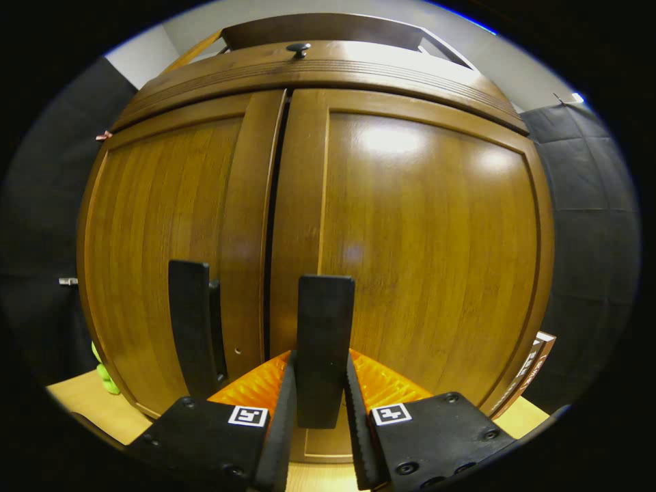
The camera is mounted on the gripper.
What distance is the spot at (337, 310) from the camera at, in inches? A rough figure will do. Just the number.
4
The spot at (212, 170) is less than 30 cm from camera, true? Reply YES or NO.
YES
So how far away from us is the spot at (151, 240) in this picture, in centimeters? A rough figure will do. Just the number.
15
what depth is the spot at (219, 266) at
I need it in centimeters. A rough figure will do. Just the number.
15
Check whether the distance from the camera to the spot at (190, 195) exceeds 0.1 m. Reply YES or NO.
YES
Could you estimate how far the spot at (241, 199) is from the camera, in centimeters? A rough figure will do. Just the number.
15
